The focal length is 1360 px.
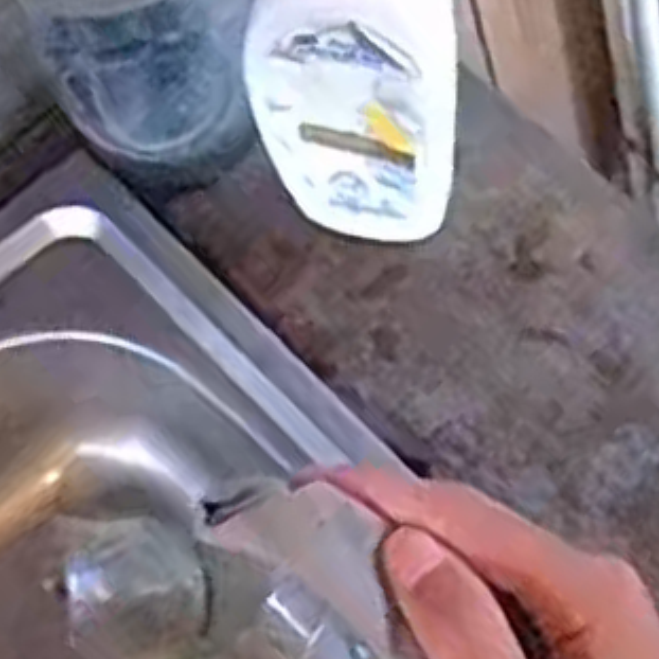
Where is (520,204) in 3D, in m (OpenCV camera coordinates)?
(0.091, -0.060, 0.642)

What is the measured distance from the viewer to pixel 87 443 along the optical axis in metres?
0.696

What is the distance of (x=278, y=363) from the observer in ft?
2.041

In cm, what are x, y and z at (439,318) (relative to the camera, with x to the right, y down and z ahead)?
(5.1, -0.5, 62.7)

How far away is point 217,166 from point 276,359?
100 mm

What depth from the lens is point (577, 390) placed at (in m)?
0.605

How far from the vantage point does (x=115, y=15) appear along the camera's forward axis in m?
0.575

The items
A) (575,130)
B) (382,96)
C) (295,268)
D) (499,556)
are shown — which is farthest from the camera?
(575,130)

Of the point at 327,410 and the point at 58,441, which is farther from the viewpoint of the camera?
the point at 58,441

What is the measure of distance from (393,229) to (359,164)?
0.147 feet

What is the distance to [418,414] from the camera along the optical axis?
60.6cm

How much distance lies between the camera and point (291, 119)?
1.972ft

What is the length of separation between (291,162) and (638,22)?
44.3 cm

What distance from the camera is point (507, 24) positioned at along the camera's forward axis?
0.961 m

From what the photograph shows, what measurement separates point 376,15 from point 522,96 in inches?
19.95

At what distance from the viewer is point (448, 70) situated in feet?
1.827

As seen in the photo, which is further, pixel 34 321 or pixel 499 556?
pixel 34 321

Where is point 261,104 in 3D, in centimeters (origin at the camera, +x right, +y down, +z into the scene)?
(-3.0, -9.9, 59.9)

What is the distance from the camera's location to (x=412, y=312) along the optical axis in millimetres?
629

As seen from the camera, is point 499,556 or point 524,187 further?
point 524,187

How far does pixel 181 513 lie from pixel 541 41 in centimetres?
46.7

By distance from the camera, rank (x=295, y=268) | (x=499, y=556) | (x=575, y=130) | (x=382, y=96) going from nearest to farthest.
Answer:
1. (x=499, y=556)
2. (x=382, y=96)
3. (x=295, y=268)
4. (x=575, y=130)

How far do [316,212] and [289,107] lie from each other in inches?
2.72
